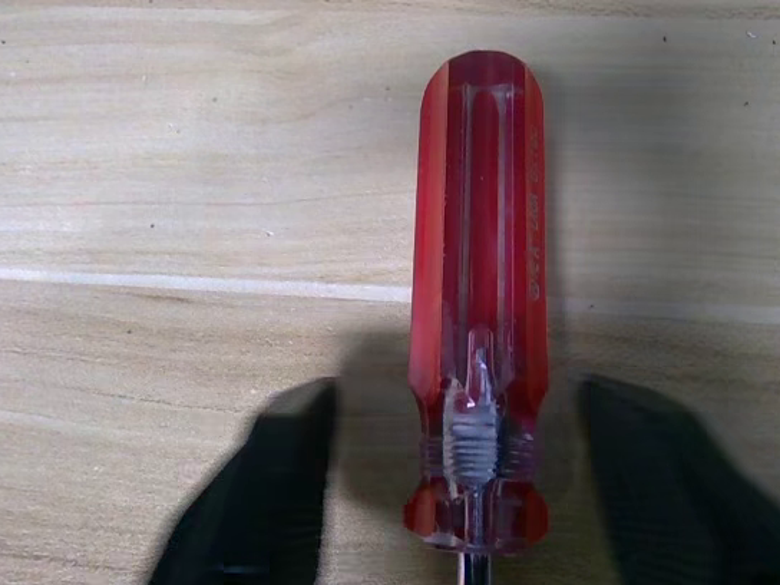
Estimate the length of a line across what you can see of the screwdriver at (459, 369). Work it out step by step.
Real size ≈ 2.3 cm
Endpoints: (409, 369), (547, 369)
Apparent size = 547 - 409 = 138 px
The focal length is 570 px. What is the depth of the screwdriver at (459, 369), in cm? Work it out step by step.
Depth = focal length · real size / apparent size = 570 · 2.3 / 138 = 9.5 cm
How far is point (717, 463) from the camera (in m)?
0.072
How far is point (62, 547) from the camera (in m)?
0.113
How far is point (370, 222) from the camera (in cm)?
12.3
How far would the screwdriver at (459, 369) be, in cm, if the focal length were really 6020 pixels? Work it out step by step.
Depth = focal length · real size / apparent size = 6020 · 2.3 / 138 = 100.3 cm
